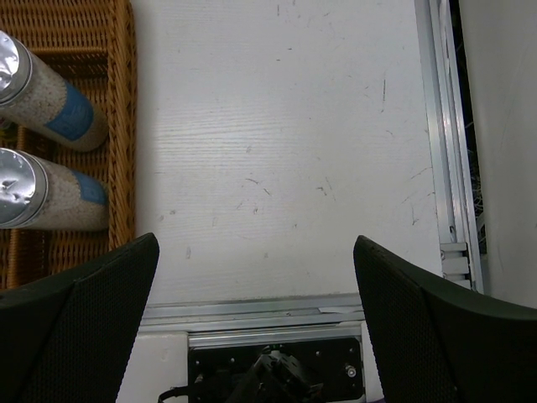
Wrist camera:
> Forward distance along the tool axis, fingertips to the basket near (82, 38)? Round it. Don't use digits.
thirty-three centimetres
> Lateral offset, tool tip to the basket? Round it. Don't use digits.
twenty-three centimetres to the left
